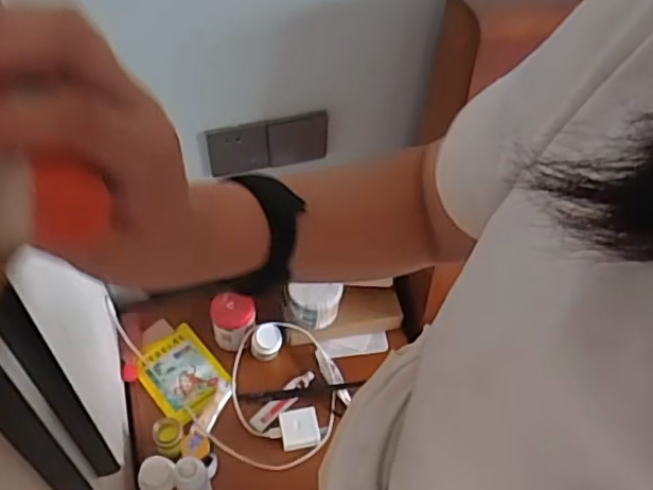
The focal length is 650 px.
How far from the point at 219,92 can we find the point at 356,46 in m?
0.182

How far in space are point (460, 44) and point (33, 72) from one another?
0.599 meters

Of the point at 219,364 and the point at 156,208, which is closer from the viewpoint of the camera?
the point at 156,208

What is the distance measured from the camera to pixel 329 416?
3.342 ft

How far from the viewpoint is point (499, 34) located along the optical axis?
2.413 ft

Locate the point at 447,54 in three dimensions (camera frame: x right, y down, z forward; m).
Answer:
(0.139, -0.218, 0.750)

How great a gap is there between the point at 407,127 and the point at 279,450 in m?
0.512

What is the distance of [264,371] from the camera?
3.442ft

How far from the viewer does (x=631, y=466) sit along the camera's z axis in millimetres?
208

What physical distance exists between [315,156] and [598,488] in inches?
30.45

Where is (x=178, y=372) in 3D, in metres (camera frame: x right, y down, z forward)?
(-0.232, 0.201, 1.027)

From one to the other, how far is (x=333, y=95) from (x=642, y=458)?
28.96 inches

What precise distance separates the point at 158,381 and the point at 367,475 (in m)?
0.639

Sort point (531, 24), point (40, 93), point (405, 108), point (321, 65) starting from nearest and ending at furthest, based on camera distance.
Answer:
point (40, 93) < point (531, 24) < point (321, 65) < point (405, 108)

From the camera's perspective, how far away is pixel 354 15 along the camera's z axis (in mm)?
765

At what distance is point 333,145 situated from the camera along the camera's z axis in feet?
3.125

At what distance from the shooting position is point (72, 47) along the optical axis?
231 mm

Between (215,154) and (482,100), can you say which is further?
(215,154)

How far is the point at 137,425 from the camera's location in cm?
96.8

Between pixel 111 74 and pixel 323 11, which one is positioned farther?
pixel 323 11

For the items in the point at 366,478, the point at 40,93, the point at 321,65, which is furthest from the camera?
the point at 321,65

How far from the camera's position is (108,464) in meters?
0.701

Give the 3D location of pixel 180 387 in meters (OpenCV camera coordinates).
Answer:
(-0.228, 0.223, 1.023)
